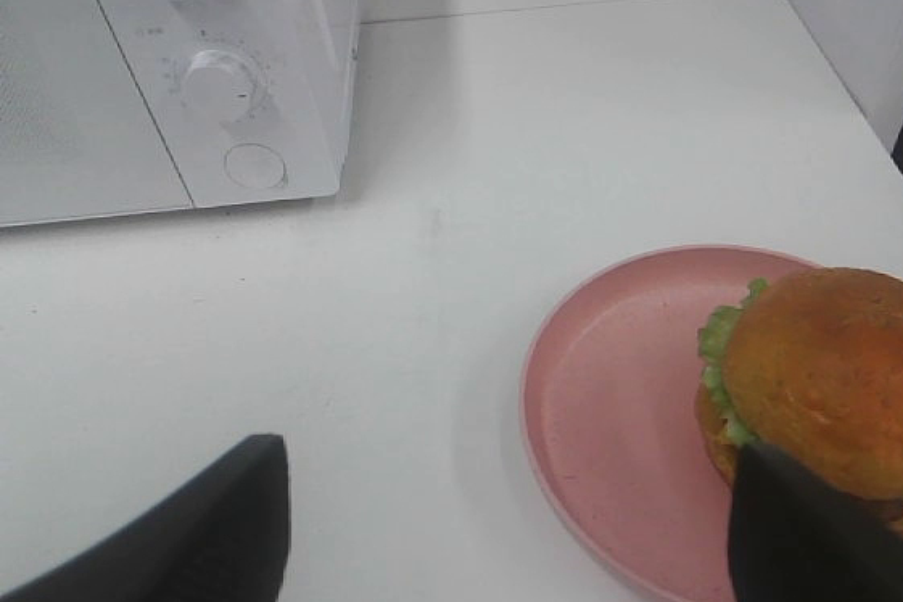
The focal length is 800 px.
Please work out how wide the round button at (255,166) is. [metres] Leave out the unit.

0.034

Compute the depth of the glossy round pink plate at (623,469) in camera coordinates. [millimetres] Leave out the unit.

392

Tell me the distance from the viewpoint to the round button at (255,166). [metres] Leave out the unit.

0.495

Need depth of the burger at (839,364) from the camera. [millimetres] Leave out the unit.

321

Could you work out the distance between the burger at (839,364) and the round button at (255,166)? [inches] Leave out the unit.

13.9

